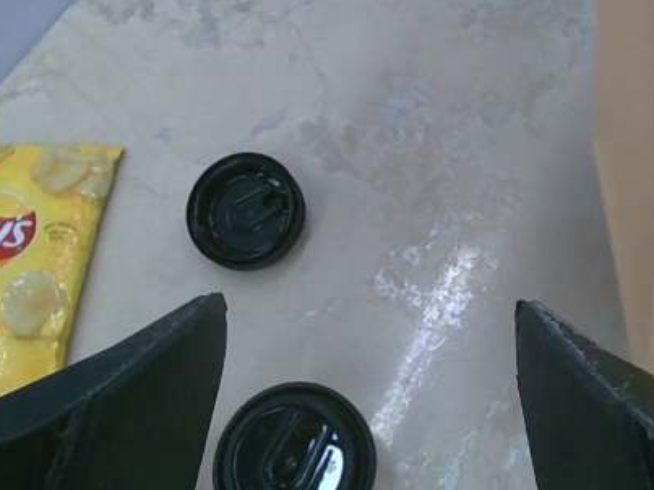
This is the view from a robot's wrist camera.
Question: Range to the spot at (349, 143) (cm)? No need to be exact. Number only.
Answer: 54

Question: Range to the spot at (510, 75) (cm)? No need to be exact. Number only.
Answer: 54

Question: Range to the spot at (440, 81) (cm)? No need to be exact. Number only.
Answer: 55

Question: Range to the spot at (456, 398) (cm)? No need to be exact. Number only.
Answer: 45

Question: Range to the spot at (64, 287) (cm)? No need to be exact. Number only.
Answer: 51

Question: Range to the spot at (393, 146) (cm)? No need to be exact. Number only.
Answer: 53

